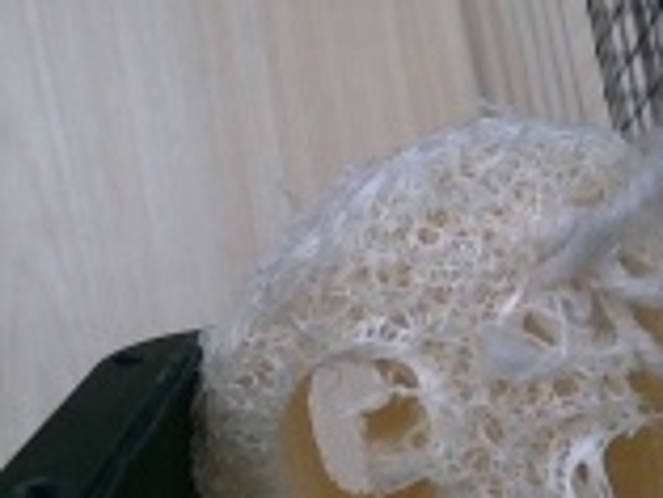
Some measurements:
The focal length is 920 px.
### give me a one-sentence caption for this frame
Blurry close-up of a pale loofah sponge beside a black gripper part, with a light wood-grain surface behind and black mesh in the top right corner.

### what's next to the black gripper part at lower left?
A pale, fibrous loofah sponge is right next to the black gripper part.

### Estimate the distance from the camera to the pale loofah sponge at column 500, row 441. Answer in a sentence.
From the lens, the pale loofah sponge at column 500, row 441 is about 0.080 m away.

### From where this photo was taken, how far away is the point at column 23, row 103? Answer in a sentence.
The point at column 23, row 103 sits 0.281 m from the camera.

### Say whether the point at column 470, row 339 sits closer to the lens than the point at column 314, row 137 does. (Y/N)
Y

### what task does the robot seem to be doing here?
Gripping or handling a loofah sponge

